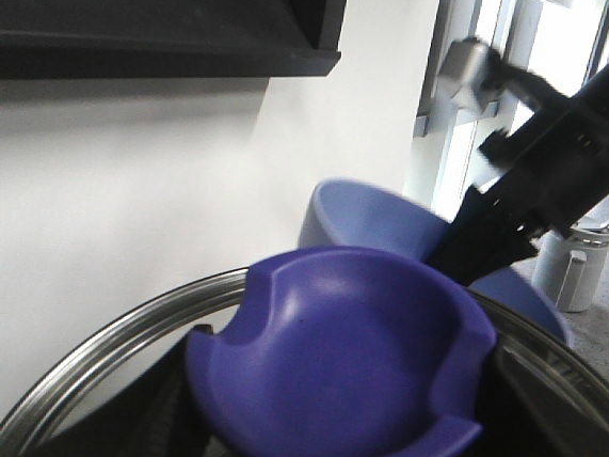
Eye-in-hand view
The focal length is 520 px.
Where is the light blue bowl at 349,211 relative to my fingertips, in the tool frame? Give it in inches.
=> right by 0.3 inches, down by 1.5 inches, forward by 7.9 inches
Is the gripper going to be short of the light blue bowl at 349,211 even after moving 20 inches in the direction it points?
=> no
